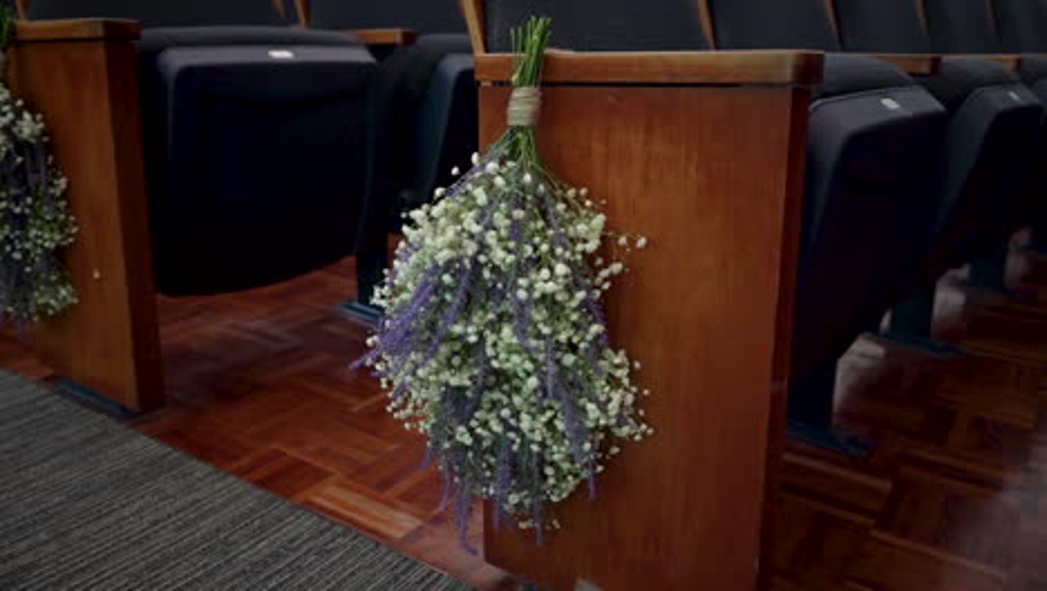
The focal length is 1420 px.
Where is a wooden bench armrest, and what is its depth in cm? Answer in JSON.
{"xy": [661, 68], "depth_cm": 148.8}
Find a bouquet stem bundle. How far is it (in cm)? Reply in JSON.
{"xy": [508, 327], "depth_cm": 150.3}
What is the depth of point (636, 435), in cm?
159.4
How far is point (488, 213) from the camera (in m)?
1.510
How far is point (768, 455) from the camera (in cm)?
151.5
